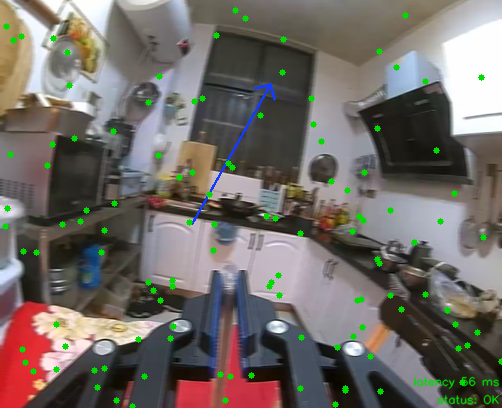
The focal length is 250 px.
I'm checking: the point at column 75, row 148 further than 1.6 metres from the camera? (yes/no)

no

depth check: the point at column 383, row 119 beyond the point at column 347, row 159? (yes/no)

no

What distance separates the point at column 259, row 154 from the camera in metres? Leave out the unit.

2.45

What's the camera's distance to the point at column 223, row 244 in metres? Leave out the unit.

1.79

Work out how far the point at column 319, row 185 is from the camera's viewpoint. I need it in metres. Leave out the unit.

2.42

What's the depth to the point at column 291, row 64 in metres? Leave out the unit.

2.44

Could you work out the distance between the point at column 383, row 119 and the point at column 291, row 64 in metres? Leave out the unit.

1.42

